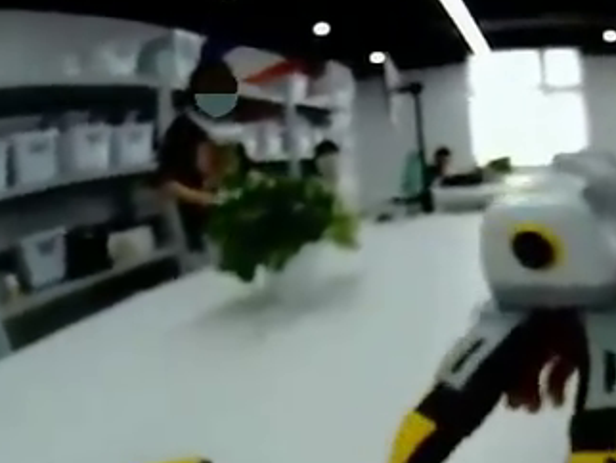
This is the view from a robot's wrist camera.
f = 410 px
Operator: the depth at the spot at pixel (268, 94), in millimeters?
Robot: 3383mm
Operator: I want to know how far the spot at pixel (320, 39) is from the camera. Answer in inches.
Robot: 180.2in
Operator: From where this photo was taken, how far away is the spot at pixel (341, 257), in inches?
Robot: 50.4in
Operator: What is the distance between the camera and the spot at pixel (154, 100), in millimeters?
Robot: 2578mm
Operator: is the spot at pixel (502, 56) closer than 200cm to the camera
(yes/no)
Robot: no
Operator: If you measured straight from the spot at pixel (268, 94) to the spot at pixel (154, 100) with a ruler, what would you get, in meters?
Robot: 1.110m
